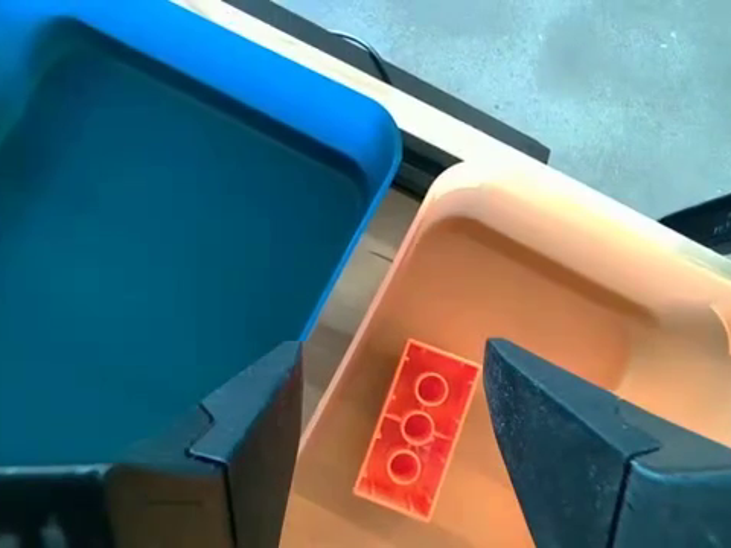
Of the red block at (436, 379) and the blue bin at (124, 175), the fingers are closer to the red block.
